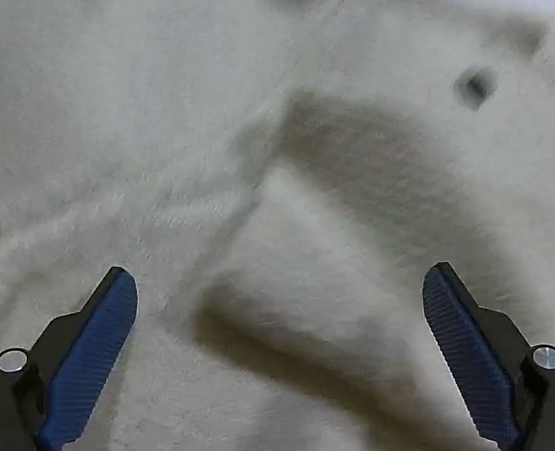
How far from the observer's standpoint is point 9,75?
13.1 cm

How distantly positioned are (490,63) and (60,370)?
233mm

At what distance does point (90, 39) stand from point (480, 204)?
174mm

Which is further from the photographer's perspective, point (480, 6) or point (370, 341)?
point (480, 6)

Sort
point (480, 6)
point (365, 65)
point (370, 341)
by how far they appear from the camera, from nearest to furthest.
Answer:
point (370, 341)
point (365, 65)
point (480, 6)

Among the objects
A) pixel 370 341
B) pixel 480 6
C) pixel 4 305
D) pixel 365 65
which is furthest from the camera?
pixel 480 6

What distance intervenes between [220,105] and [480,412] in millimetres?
130

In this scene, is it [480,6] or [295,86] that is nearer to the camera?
[295,86]

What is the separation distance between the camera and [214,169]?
0.144 metres

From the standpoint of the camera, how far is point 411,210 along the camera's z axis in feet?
0.516

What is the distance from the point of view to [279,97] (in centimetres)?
15.8

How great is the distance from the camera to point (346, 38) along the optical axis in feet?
0.561

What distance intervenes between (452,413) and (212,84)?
0.507ft

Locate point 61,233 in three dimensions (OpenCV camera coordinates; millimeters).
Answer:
(-69, 4, 124)

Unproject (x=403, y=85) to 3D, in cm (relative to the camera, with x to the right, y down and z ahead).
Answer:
(5.6, -6.1, 17.5)

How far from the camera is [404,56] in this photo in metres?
0.180

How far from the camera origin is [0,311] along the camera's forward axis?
0.112 m

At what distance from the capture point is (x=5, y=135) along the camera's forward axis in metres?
0.126

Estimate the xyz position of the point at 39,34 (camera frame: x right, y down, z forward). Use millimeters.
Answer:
(-96, -73, 138)

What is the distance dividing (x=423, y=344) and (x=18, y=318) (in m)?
0.136

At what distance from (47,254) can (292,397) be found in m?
0.090

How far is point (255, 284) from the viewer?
0.136m
